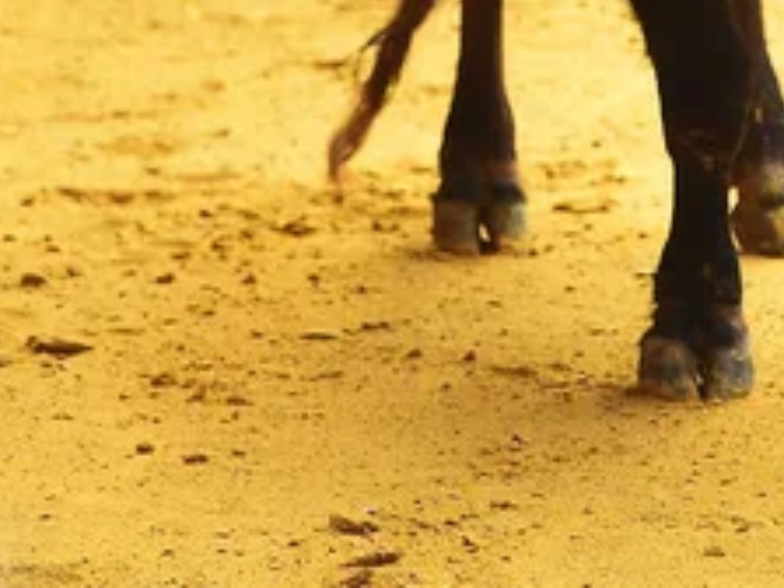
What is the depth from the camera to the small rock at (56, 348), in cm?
1272.7
